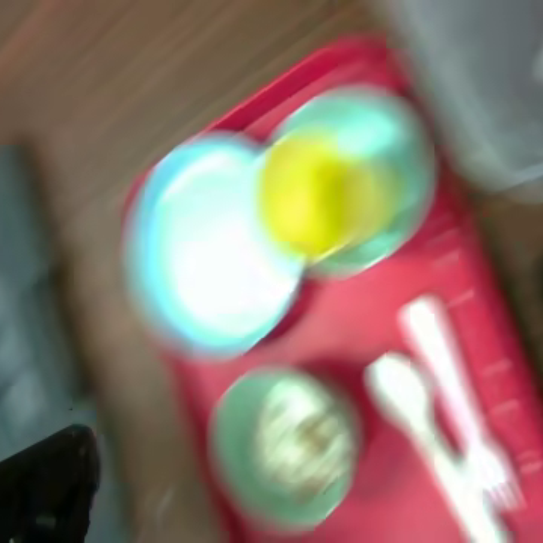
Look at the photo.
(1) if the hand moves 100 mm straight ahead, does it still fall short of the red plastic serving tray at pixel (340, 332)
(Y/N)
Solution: Y
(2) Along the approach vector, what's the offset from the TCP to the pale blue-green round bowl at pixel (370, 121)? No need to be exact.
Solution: 28 cm or so.
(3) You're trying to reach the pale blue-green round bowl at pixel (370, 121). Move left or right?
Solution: Right!
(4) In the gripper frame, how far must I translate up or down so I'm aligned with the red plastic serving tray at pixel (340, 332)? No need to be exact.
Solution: It's 14 cm down.
